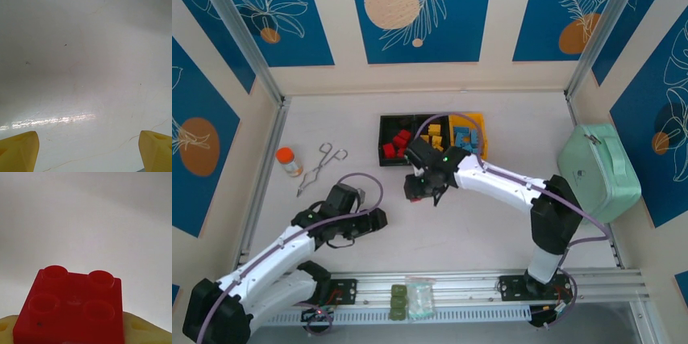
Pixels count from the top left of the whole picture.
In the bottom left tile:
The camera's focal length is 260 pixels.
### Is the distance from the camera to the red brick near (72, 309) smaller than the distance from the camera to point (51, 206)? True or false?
true

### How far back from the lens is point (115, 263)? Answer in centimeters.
20.6 cm

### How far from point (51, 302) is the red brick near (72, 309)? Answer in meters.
0.007 m

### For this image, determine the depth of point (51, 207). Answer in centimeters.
20.8 cm

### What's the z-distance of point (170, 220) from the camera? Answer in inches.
7.5 in

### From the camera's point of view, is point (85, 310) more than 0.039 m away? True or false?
true

